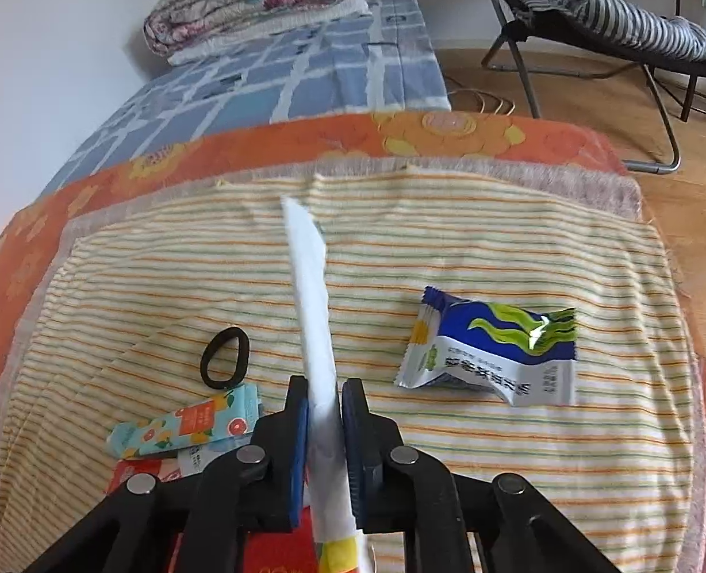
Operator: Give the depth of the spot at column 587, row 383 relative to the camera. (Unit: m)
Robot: About 0.168 m
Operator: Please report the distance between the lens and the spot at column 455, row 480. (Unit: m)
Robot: About 0.075 m
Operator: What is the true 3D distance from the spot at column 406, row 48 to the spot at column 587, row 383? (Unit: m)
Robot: About 0.640 m
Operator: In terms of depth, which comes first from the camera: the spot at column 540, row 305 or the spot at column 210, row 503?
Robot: The spot at column 210, row 503
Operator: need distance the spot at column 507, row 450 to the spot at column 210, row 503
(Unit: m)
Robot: About 0.156 m
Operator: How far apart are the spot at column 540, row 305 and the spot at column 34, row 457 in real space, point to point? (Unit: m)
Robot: About 0.410 m
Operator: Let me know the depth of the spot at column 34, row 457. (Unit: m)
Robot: About 0.182 m
